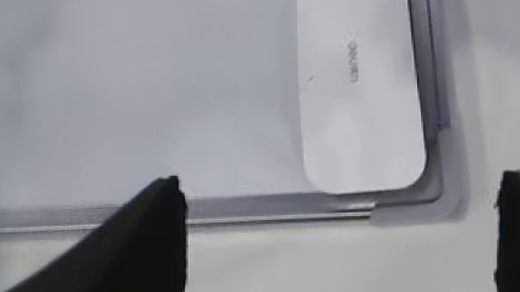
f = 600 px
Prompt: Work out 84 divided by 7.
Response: 12

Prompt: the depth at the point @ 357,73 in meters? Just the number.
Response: 0.307

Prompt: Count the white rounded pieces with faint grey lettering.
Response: One

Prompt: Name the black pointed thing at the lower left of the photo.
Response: A gripper finger

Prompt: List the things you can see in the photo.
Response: A white rounded piece with faint grey lettering, a pale flat panel with a clear rounded corner, a white surface and black gripper fingers.

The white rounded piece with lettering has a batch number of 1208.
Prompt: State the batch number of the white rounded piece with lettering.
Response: The white rounded piece's batch number is 1208.

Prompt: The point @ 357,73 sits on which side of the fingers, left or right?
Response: right

